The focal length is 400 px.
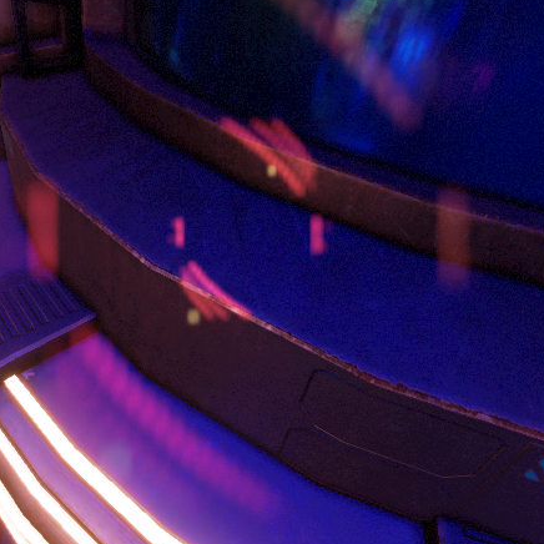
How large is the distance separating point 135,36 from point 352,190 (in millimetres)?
1778

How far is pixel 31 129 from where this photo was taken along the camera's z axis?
77.1 inches

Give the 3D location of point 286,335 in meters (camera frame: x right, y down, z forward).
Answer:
(0.04, 0.19, 1.29)

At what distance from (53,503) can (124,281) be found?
79 centimetres

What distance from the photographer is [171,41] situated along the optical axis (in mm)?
1856

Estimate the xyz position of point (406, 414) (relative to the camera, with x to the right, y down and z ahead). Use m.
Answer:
(0.39, 0.42, 1.28)

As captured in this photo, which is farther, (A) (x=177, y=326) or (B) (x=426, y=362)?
(A) (x=177, y=326)

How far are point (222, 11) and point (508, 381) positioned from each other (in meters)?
1.72

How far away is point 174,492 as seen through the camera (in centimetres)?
150

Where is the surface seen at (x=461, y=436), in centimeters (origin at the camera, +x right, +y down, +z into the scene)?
(55, 47, 129)

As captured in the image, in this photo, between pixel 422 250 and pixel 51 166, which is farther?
pixel 51 166

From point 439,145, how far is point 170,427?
1522 millimetres

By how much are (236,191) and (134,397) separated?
3.23 feet

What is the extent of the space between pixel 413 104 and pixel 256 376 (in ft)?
3.70

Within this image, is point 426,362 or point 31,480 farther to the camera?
point 31,480

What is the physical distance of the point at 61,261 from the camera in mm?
1912

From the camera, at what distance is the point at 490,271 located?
5.03ft

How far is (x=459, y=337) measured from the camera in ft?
4.46

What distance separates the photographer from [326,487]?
5.37 feet

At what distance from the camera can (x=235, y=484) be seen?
62.0 inches

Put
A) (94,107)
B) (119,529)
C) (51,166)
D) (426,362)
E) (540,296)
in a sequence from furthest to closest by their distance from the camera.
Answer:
(94,107)
(51,166)
(540,296)
(119,529)
(426,362)

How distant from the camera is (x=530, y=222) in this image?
1.43 m

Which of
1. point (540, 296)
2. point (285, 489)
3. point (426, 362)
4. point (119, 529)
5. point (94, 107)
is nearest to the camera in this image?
point (426, 362)
